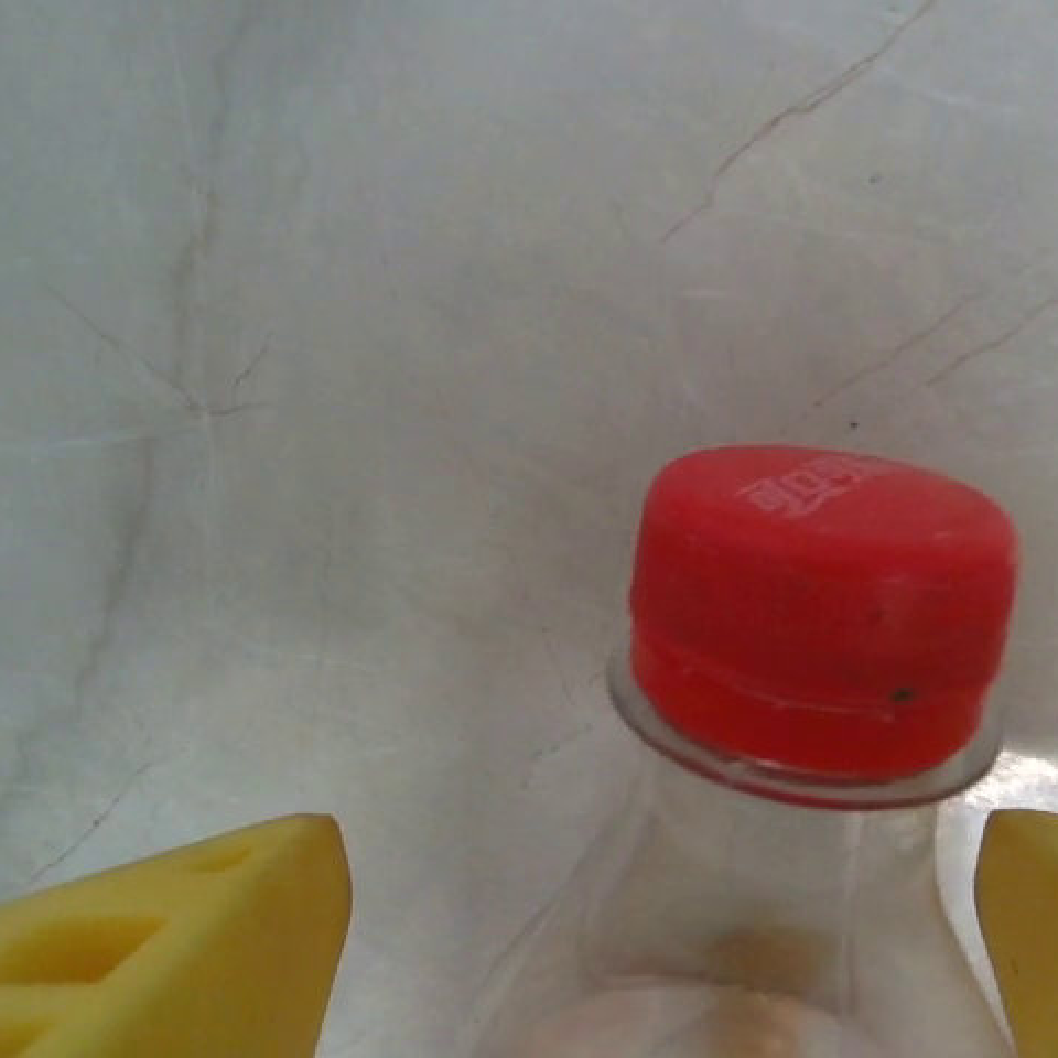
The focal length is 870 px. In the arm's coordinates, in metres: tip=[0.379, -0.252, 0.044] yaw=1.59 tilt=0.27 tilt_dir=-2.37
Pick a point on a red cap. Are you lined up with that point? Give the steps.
Red cap: at (825, 594)
Going straight down, the gripper lands at: (682, 784)
Offset right in the picture ≈ 0.016 m
Offset up in the picture ≈ 0.035 m
Picture right, in the arm's axes = (cos(yaw), sin(yaw)) = (cos(1.59), sin(1.59)) = (-0.019, 1.000)
Picture up, in the arm's axes = (-sin(yaw), cos(yaw)) = (-1.000, -0.019)
Move = offset right * picture right + offset up * picture up = 0.016 * (-0.019, 1.000) + 0.035 * (-1.000, -0.019) = (-0.035, 0.015) m
Goal = tip + move = (0.379, -0.252) + (-0.035, 0.015) = (0.344, -0.237) m
Distance to move = sqrt((-0.035)^2 + 0.015^2) = 0.038 m
Lined up (within 0.02 m)? 0.038 >= 0.02, so no
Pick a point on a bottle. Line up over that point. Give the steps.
Bottle: at (805, 671)
Going straight down, the gripper lands at: (682, 784)
Offset right in the picture ≈ 0.015 m
Offset up in the picture ≈ 0.029 m
Picture right, in the arm's axes = (cos(yaw), sin(yaw)) = (cos(1.59), sin(1.59)) = (-0.019, 1.000)
Picture up, in the arm's axes = (-sin(yaw), cos(yaw)) = (-1.000, -0.019)
Move = offset right * picture right + offset up * picture up = 0.015 * (-0.019, 1.000) + 0.029 * (-1.000, -0.019) = (-0.029, 0.014) m
Goal = tip + move = (0.379, -0.252) + (-0.029, 0.014) = (0.350, -0.238) m
Distance to move = sqrt((-0.029)^2 + 0.014^2) = 0.032 m
Already lined up (within 0.02 m)? 0.032 >= 0.02, so no
